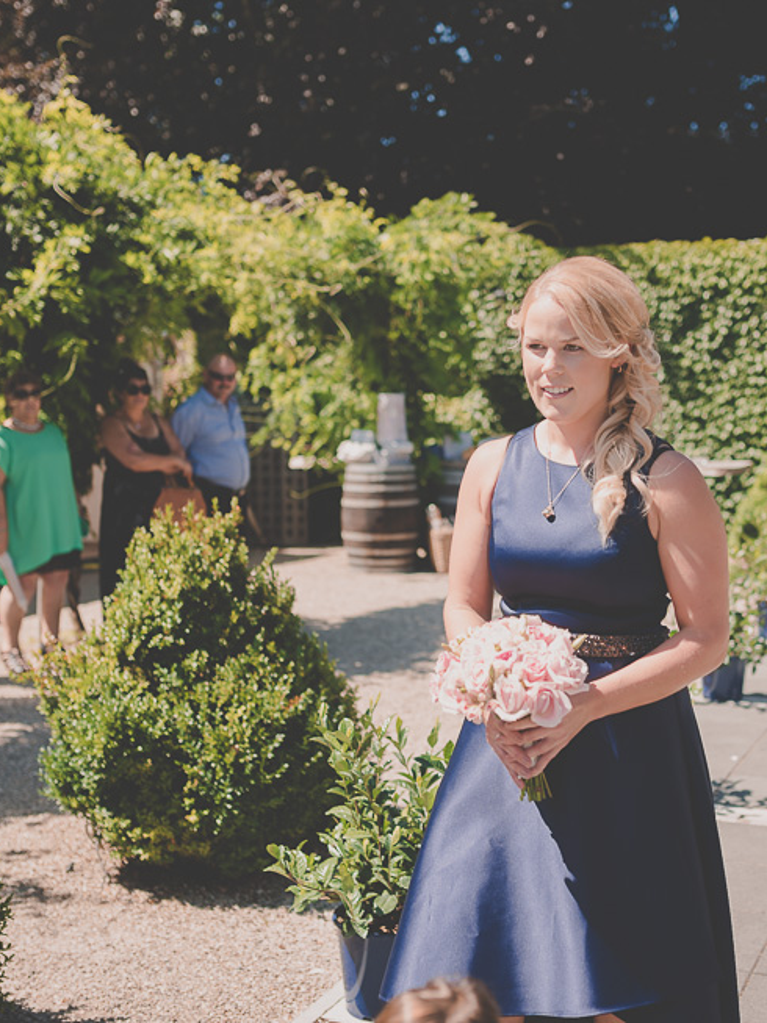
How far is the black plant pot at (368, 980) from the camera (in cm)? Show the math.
Edges: (371, 934), (366, 1019)
True size ≈ 22.8 cm
Size in pixels = √((371 − 366)² + (1019 − 934)²) = 85 px
Focal length ≈ 1130 px
Depth = focal length × true size / size in pixels = 1130 × 22.8 / 85 = 303.1 cm
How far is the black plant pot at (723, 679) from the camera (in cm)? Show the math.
Edges: (731, 656), (731, 700)
True size ≈ 26.5 cm
Size in pixels = 700 − 656 = 44 px
Depth = focal length × true size / size in pixels = 1130 × 26.5 / 44 = 680.6 cm
